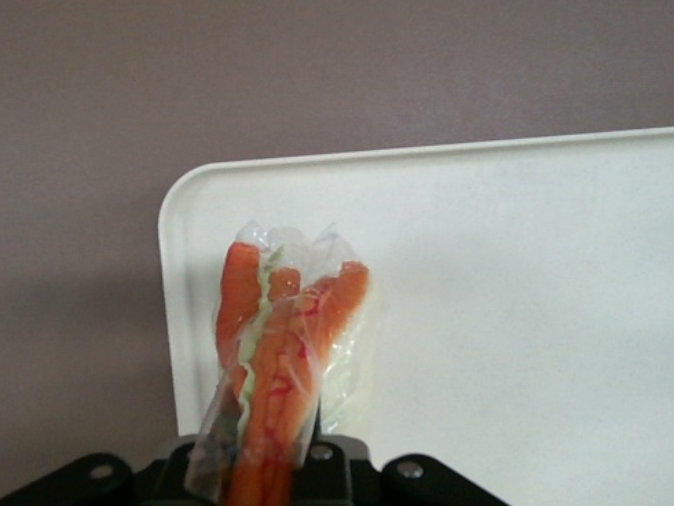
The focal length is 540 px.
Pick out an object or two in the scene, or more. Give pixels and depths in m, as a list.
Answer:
- sandwich (279, 373): 0.148 m
- tray (559, 318): 0.293 m

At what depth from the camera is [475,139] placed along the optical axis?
0.287 m

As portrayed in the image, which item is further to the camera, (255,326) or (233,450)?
(255,326)

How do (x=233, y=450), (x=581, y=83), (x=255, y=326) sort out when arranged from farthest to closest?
(x=581, y=83)
(x=255, y=326)
(x=233, y=450)

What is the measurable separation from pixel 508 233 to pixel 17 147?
10.87 inches

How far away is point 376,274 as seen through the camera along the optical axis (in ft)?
0.955

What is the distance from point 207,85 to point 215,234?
0.081m

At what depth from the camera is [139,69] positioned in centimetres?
28.6

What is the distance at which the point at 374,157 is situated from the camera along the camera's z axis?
28.6 centimetres

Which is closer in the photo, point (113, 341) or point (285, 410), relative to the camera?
point (285, 410)

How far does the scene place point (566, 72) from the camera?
0.283 m

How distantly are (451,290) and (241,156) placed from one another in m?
0.136

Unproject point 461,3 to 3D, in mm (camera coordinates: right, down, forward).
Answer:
(66, -132, 280)

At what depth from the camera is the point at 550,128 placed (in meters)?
0.286

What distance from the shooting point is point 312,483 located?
0.107m

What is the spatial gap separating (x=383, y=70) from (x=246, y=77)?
7.4 cm

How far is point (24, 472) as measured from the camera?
309 millimetres

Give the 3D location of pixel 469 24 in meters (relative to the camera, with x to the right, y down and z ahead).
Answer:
(0.070, -0.121, 0.281)
